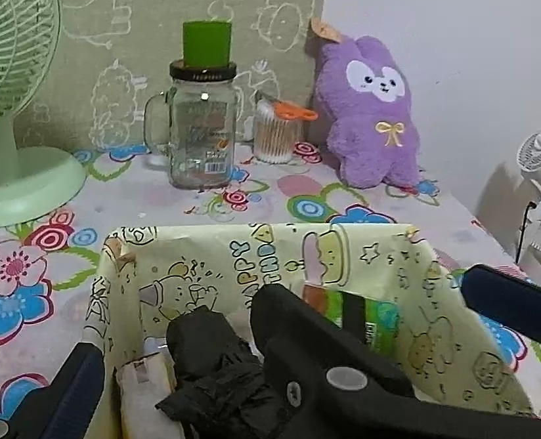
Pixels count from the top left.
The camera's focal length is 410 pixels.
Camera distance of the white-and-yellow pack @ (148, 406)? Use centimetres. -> Approximately 14.7cm.
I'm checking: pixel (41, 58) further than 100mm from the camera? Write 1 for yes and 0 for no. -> 1
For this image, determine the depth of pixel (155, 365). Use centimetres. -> Approximately 16.5cm.
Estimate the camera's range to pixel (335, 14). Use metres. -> Approximately 0.528m.
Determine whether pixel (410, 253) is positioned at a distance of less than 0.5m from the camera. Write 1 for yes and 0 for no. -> 1
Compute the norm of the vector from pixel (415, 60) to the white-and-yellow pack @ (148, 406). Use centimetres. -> Approximately 63.5cm.
